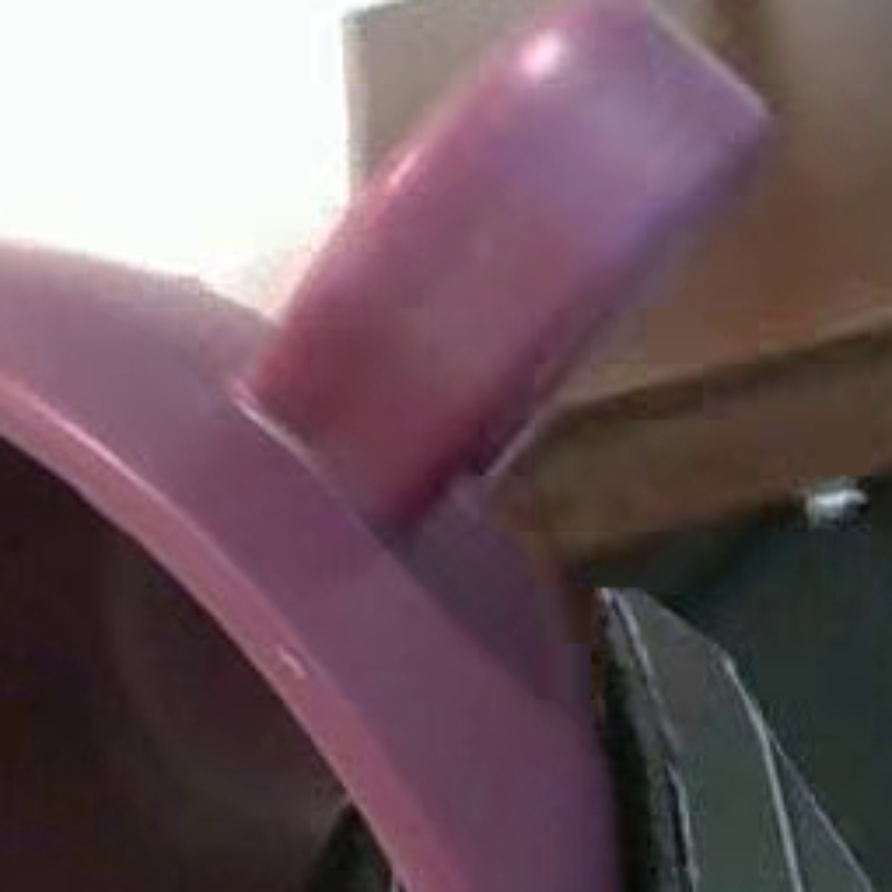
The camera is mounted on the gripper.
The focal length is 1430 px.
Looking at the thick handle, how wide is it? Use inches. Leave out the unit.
0.5

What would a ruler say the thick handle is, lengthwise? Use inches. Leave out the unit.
1.0

